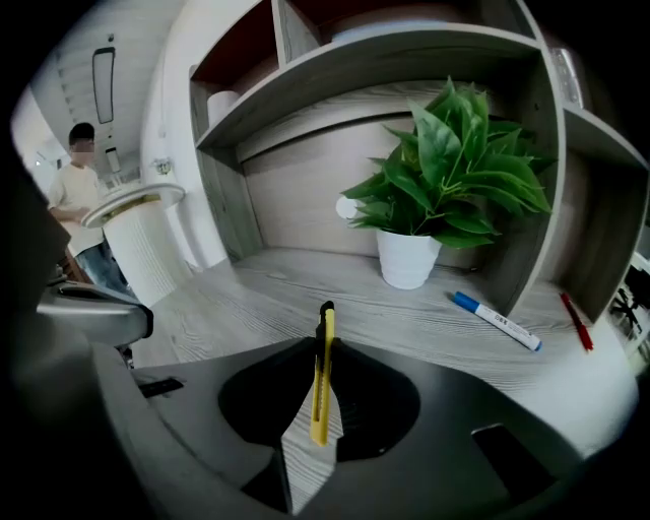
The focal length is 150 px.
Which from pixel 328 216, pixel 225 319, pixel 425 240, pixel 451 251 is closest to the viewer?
pixel 425 240

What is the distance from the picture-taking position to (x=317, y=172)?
30.7cm

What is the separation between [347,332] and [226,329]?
0.593ft

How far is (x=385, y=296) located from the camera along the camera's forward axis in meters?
0.225

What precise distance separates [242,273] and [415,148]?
404 millimetres

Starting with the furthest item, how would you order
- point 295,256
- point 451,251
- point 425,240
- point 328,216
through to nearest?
point 295,256
point 328,216
point 451,251
point 425,240

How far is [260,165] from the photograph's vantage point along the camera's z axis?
14.10 inches

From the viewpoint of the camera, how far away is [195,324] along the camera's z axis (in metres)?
0.210

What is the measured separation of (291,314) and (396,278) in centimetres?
16.9

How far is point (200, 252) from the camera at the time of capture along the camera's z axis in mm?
978

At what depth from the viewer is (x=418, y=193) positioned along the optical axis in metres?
0.125

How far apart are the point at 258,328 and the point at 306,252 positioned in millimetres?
244

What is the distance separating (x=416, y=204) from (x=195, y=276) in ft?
1.809

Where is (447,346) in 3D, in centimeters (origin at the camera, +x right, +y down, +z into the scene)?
(14.0, 10.0, 13.2)

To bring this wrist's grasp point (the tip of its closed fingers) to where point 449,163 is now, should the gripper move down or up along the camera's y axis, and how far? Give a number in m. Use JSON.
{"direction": "up", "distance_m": 0.147}

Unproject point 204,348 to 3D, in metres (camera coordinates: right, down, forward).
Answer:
(-0.171, 0.129, 0.168)

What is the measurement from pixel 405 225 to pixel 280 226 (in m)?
0.340

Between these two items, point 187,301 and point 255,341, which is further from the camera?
point 187,301

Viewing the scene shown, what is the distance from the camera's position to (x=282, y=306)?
0.236 m

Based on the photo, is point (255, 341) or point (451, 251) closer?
point (255, 341)

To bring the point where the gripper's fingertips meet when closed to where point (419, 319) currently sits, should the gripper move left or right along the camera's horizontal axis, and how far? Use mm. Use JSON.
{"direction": "right", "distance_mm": 133}

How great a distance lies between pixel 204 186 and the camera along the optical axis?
308 mm

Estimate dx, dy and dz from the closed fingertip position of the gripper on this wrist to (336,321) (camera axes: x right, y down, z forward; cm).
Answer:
(2.4, 3.1, 9.0)

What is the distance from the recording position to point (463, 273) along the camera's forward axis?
0.760 ft

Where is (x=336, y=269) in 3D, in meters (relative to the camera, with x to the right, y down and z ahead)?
(0.026, 0.021, 0.311)

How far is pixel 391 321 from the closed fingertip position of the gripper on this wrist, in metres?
0.124
